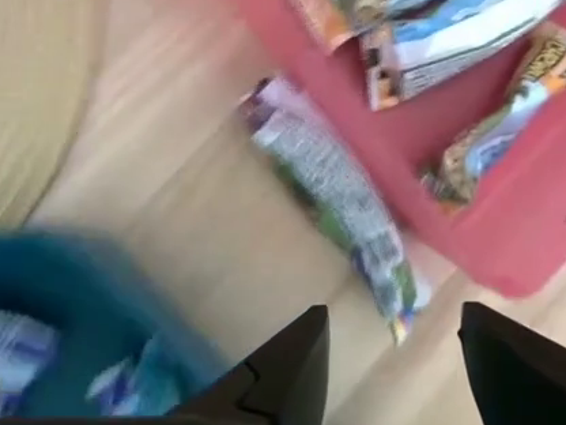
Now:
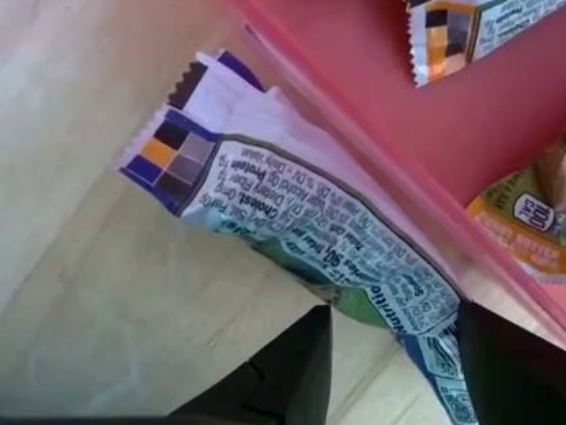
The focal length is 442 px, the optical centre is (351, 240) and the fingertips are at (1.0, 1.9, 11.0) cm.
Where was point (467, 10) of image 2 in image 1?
[396, 72]
